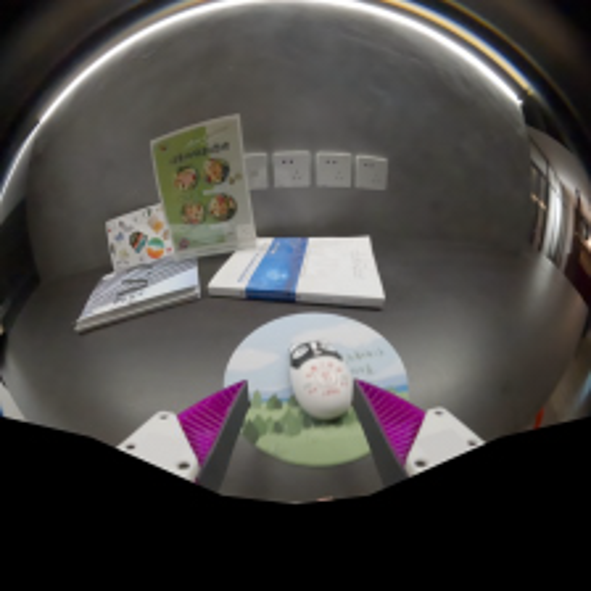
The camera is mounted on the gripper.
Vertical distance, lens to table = 226 millimetres
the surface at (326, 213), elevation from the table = 75 millimetres
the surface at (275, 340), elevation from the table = 0 millimetres
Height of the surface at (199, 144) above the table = 278 millimetres
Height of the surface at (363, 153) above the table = 242 millimetres
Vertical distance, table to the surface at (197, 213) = 118 millimetres
